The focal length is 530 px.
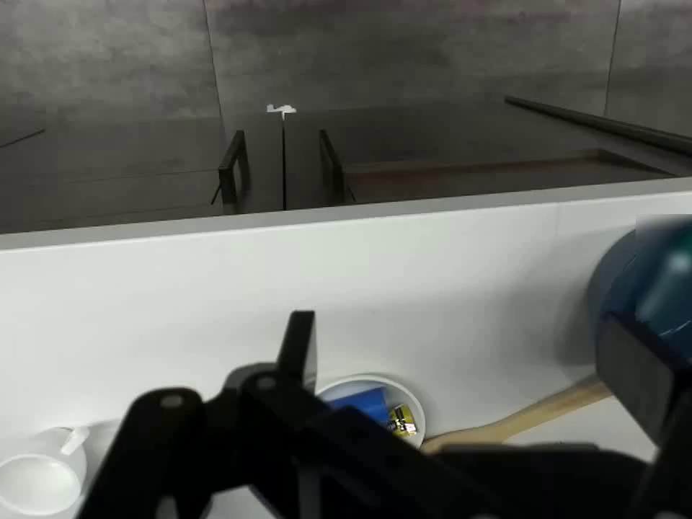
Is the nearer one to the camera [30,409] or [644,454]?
[30,409]

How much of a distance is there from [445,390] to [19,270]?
0.36m

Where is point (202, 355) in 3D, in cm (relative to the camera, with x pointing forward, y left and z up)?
(44.7, 12.0, -8.0)

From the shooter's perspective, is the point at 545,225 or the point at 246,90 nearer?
the point at 545,225

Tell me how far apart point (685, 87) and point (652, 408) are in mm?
1410

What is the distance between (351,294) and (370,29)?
87.2 cm

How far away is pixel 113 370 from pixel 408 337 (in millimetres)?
249

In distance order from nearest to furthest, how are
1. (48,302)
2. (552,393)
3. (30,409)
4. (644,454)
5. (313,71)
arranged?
(48,302) → (30,409) → (552,393) → (644,454) → (313,71)

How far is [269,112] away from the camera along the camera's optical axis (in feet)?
3.86

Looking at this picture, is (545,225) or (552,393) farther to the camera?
(552,393)

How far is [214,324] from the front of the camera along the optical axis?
0.44 m

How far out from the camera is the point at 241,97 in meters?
1.16

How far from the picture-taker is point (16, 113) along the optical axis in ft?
3.70

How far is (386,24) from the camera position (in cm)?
113.3

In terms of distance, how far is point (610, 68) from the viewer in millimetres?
1221

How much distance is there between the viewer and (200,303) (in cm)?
42.9

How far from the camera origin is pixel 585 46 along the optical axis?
1.20 m

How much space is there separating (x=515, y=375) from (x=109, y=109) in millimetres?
1022

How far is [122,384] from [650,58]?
1.32 meters

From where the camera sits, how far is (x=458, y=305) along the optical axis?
0.45m

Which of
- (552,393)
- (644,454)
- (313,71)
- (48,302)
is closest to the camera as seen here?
(48,302)

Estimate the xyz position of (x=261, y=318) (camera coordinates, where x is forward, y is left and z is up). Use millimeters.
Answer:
(438, 70, -48)

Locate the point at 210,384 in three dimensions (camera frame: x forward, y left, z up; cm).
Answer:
(45.8, 11.6, -10.8)
